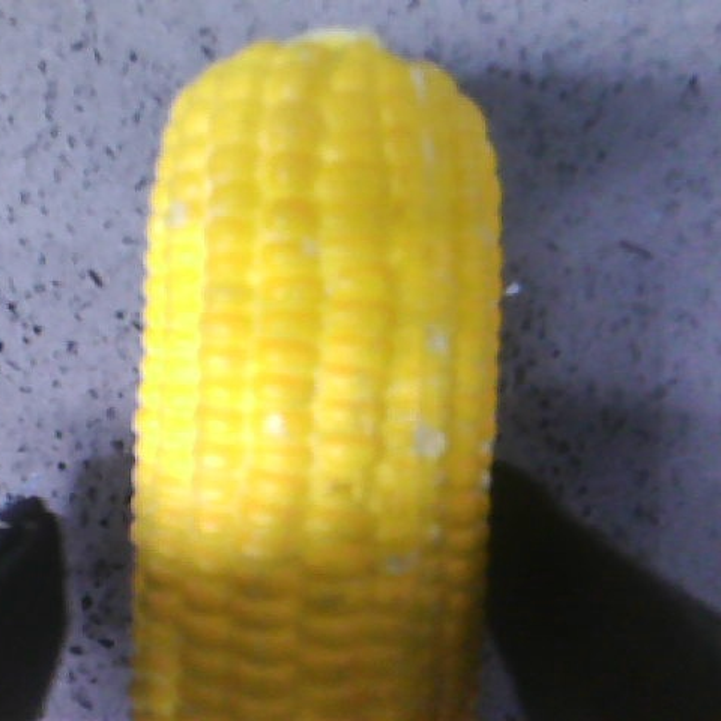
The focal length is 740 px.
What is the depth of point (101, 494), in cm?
13.4
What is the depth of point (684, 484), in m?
0.132
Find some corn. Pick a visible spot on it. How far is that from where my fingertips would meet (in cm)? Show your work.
Where the fingertips would meet: at (280, 546), depth ≈ 11.7 cm
Corn: at (317, 391), depth ≈ 8.7 cm
Forward = object depth − fingertip depth = 8.7 − 11.7 = -3.0 cm
Right of the fingertips ≈ 0.4 cm
Down from the fingertips ≈ -2.6 cm
Total distance = √(forward² + right² + down²) = √((-3.0)² + 0.4² + (-2.6)²) = 4.0 cm
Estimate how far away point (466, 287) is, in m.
0.092
